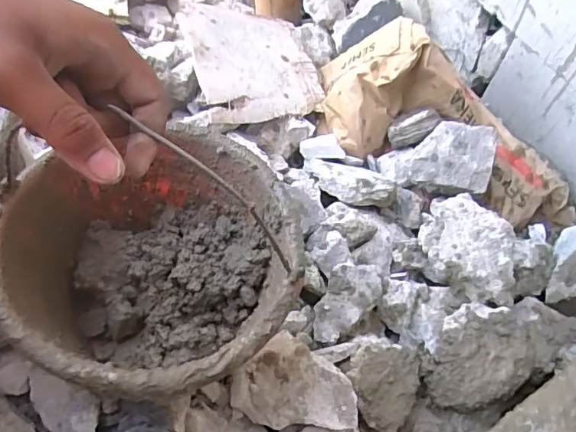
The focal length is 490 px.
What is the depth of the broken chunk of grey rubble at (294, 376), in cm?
52.8
